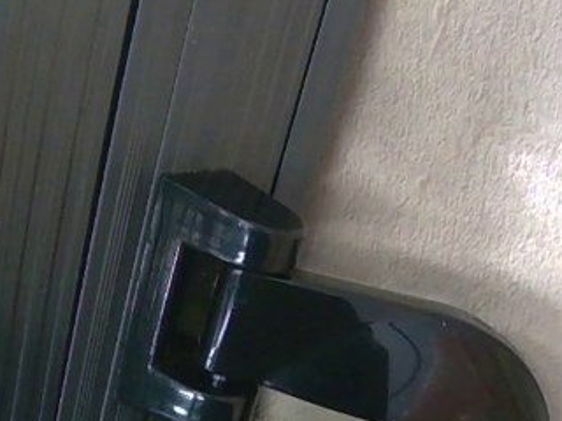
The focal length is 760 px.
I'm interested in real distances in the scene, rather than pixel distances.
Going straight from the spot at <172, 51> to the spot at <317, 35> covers 3.3 cm.
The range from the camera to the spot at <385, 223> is 14.5 cm.
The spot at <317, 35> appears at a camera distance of 12.6 cm.
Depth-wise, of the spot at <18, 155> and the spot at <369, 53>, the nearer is the spot at <18, 155>.
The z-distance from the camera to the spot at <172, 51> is 10.1 cm.
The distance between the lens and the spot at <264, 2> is 11.2 cm.
